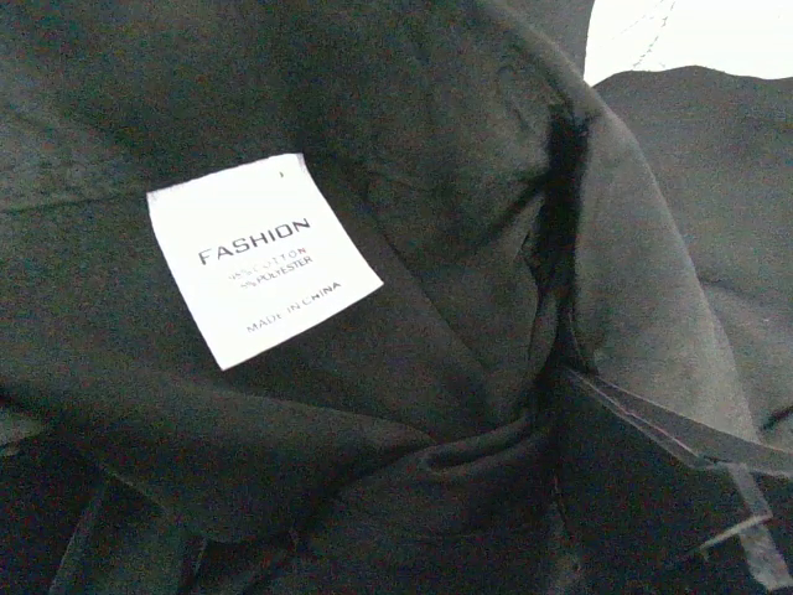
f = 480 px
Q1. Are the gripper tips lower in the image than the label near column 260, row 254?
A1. yes

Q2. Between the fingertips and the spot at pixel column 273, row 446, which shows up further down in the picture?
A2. the spot at pixel column 273, row 446

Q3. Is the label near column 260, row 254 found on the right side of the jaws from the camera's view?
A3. no

